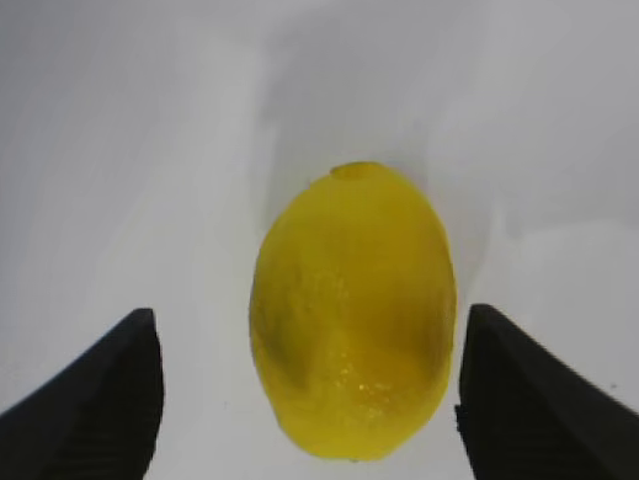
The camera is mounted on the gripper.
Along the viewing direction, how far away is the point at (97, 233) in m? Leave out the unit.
0.170
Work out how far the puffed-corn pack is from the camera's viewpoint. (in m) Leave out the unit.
puffed-corn pack not found
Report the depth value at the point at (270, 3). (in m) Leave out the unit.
0.164
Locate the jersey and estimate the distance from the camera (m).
jersey not visible
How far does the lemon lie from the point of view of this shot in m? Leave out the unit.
0.115
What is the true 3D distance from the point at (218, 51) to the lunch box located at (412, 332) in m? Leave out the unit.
not in frame
